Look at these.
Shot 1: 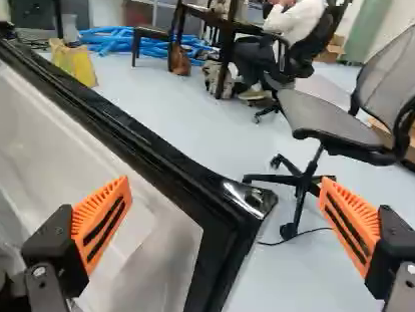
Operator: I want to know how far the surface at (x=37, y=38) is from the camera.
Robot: 2.82 m.
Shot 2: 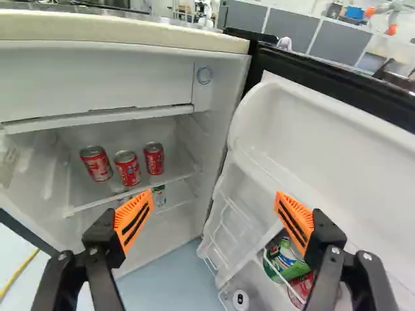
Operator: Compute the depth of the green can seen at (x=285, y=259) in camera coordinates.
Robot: 0.29 m.
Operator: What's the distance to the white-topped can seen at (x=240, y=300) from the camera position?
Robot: 0.48 m.
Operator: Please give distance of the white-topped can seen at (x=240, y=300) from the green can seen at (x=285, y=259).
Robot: 0.32 m.
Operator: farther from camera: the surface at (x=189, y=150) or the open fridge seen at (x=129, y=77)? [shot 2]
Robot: The surface at (x=189, y=150).
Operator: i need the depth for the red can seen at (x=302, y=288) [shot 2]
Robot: 0.28 m.
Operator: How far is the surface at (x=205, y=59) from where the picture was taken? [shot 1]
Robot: 3.50 m.
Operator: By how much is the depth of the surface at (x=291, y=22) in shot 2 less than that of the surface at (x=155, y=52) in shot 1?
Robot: 0.80 m.
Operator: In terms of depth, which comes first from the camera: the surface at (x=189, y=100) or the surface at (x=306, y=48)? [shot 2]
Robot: The surface at (x=189, y=100).
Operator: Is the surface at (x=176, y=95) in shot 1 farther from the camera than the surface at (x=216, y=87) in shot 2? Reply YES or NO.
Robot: YES.
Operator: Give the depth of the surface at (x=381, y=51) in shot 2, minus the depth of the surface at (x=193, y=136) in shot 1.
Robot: 0.59 m.
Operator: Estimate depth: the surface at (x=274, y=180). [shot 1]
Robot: 1.36 m.
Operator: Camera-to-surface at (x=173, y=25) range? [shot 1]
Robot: 2.85 m.
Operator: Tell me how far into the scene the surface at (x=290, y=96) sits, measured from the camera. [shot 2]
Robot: 0.25 m.
